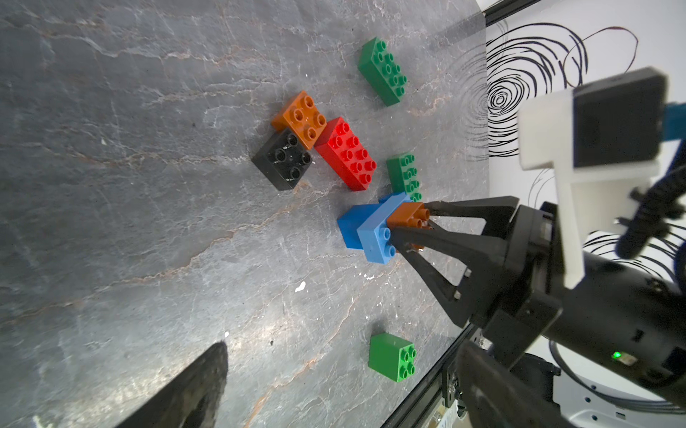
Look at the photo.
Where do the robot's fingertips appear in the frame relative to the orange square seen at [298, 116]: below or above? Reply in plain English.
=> In the frame, the robot's fingertips are below the orange square seen at [298, 116].
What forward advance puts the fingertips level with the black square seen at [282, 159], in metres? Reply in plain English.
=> Along where the gripper points, the separation between its tips and the black square seen at [282, 159] is 0.108 m.
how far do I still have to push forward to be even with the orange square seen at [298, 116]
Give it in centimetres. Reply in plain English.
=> Looking down the gripper's axis, the fingertips are behind the orange square seen at [298, 116] by 13.4 cm.
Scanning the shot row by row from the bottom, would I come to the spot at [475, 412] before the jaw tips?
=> Yes.
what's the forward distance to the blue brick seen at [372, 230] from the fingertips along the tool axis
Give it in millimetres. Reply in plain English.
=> The forward offset of the blue brick seen at [372, 230] from the gripper's fingertips along the tool axis is 107 mm.
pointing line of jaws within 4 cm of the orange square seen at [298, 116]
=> no
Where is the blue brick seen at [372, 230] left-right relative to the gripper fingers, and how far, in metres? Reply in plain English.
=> Lining my fingers up with the blue brick seen at [372, 230] takes a sideways move of 0.026 m right.
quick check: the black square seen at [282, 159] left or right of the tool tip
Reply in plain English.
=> With the gripper as reference, the black square seen at [282, 159] sits to the left.
